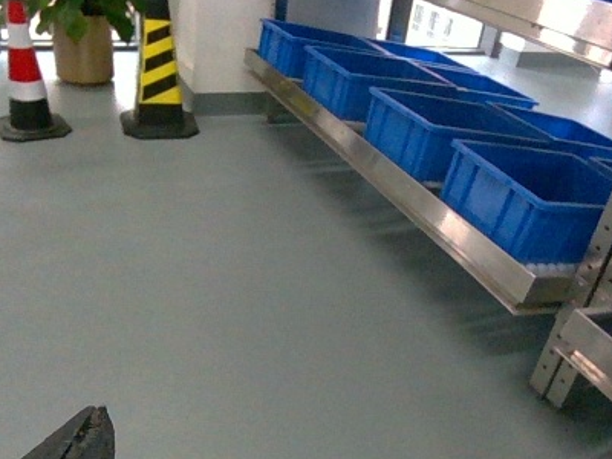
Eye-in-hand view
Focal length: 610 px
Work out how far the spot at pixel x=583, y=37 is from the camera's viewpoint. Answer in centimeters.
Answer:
Roughly 117.3 cm.
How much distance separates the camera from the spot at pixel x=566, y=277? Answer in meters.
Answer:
Around 1.399 m.
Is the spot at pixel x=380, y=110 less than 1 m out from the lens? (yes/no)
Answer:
No
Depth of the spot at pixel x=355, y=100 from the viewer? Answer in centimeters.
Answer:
Estimated at 214.1 cm.
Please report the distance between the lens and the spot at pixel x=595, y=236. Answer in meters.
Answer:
Depth: 1.351 m.
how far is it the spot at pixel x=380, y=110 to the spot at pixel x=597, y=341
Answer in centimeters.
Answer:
It comes to 101.9 cm.
